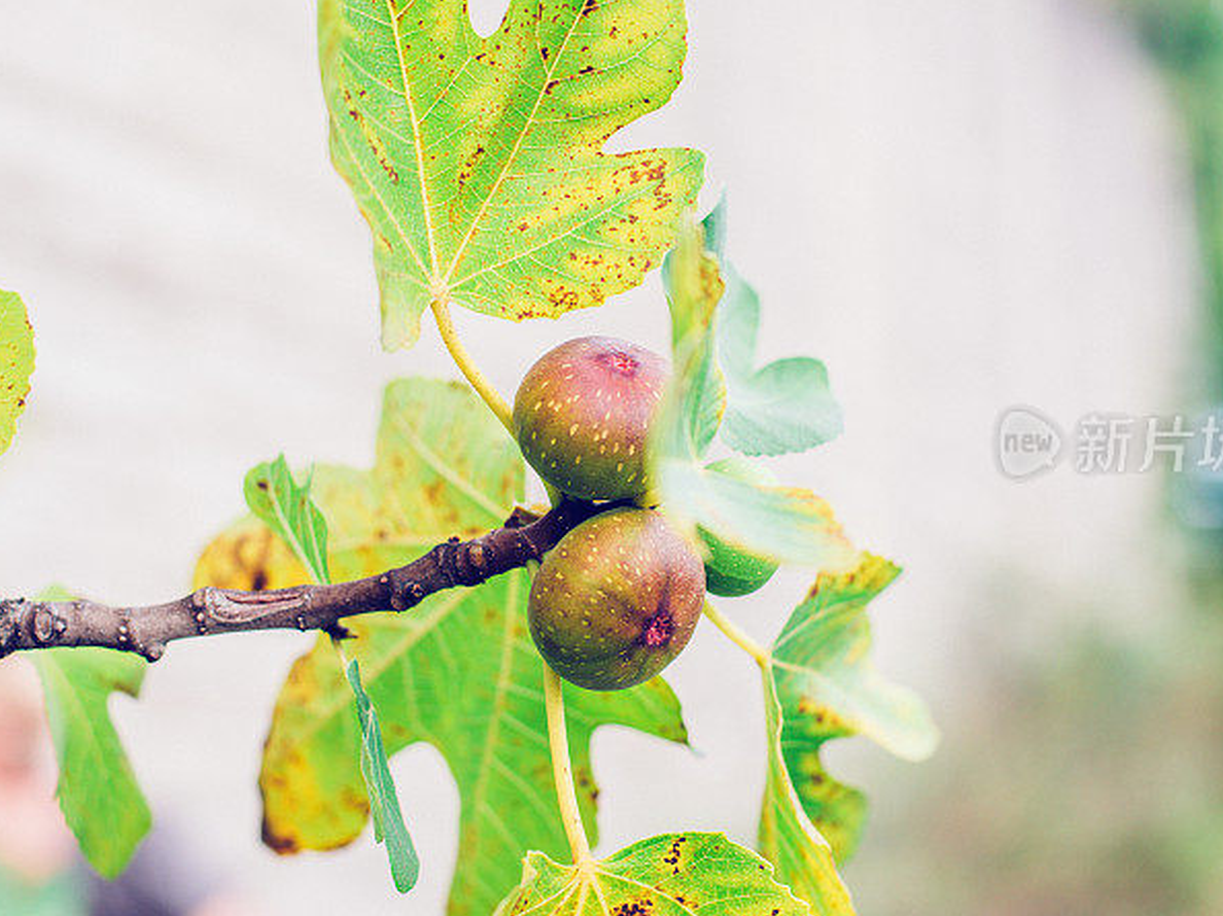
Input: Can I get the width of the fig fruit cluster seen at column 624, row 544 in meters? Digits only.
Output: 0.052
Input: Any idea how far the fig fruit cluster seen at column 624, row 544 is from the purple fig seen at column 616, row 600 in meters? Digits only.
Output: 0.013
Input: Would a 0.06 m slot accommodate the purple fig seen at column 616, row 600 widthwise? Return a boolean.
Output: True
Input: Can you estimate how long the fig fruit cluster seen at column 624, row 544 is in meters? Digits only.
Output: 0.075
